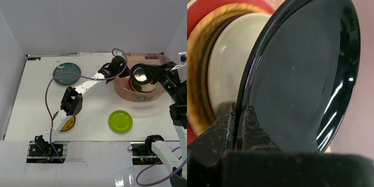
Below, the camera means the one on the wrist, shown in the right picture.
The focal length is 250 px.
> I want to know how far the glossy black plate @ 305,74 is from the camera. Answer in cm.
19.8 centimetres
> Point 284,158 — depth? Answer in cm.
3.5 centimetres
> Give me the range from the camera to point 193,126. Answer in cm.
22.8 centimetres
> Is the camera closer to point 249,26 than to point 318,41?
no
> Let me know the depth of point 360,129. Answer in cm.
35.3 centimetres
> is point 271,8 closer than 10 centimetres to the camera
no
